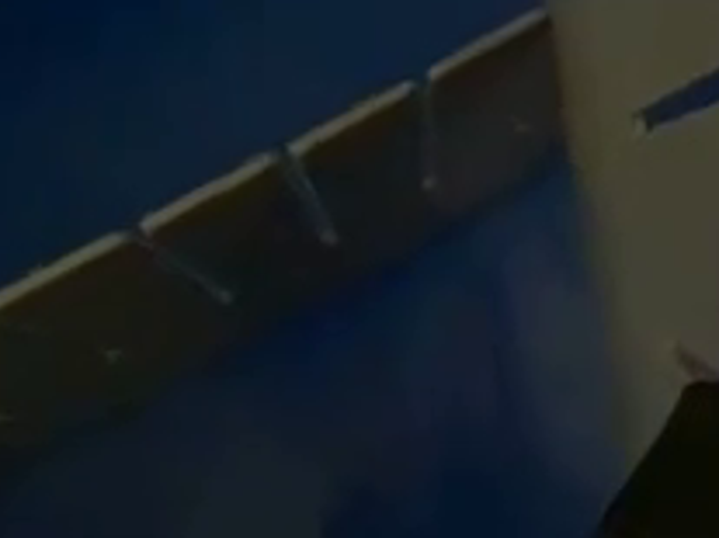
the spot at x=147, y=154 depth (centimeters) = 34
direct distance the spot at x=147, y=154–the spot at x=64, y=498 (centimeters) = 9
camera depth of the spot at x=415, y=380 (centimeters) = 31
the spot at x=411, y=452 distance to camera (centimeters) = 31
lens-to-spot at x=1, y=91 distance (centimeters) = 35
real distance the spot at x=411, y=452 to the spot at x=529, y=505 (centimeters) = 3
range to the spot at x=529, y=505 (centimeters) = 31
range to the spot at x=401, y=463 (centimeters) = 31
